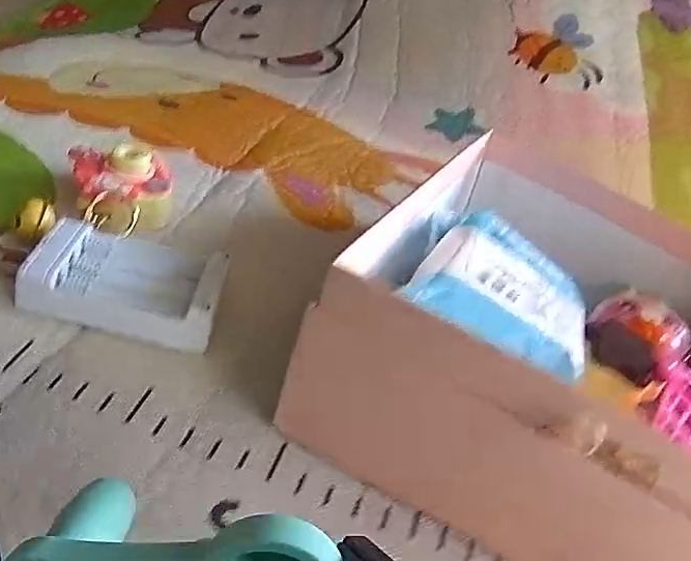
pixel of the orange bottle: No orange bottle visible.
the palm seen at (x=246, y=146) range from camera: Not in view.
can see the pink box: Y.
